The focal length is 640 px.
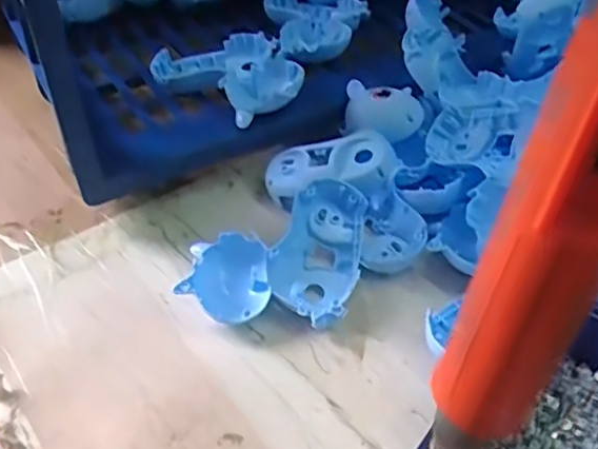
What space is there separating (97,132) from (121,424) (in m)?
0.231

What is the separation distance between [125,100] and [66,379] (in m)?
0.336

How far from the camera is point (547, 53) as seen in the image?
66.0cm

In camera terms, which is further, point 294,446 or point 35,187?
point 35,187

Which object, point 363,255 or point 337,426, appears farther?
point 363,255

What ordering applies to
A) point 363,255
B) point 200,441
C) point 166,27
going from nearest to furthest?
1. point 200,441
2. point 363,255
3. point 166,27

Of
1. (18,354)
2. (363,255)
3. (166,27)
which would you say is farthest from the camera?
(166,27)

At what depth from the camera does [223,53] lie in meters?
0.663

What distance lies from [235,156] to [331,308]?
0.620 ft

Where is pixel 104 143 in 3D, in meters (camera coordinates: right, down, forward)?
(-0.160, -0.066, 0.522)

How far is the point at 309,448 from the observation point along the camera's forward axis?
416mm

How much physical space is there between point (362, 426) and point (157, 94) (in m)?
0.389

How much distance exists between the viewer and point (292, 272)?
514 mm

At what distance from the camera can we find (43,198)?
2.020ft

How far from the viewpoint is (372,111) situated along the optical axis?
0.596m

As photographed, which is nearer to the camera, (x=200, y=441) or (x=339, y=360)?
(x=200, y=441)

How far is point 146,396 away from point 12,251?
19.6 cm

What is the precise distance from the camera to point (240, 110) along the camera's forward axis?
0.575 m

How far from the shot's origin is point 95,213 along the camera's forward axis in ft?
1.842

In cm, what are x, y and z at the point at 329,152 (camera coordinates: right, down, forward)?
(2.6, -6.3, 56.7)

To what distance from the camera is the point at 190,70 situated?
2.109 feet

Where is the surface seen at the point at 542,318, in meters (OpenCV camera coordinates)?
(0.068, 0.026, 0.184)

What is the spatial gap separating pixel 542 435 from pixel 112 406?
0.902 ft
